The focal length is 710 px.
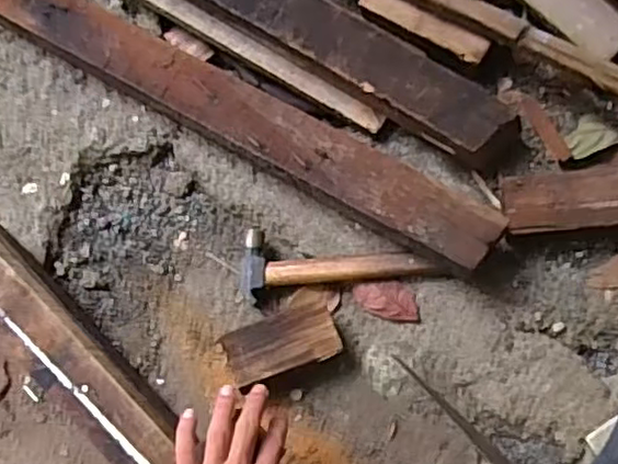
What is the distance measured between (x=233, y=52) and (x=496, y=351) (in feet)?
1.41

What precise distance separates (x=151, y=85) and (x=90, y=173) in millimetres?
135

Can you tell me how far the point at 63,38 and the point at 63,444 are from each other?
45.1cm

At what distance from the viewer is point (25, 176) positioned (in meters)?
0.83

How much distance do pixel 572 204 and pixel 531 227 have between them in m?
0.04

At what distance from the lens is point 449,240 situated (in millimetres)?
681

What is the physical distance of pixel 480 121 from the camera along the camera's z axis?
72.3 cm

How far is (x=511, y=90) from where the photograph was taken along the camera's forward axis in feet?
2.54

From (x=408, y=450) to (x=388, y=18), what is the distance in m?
0.45

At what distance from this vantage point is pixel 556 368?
704mm

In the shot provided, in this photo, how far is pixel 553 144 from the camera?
0.75 metres

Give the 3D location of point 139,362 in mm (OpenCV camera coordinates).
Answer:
(-193, 151, 781)

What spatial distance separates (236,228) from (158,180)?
4.32 inches

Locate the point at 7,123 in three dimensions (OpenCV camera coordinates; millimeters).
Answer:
(-356, -122, 846)

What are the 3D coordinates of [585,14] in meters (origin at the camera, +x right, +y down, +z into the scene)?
(0.265, -0.202, 0.737)

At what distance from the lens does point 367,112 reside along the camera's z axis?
763 millimetres

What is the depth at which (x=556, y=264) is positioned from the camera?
0.73 m

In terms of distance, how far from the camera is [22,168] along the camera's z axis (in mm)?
830
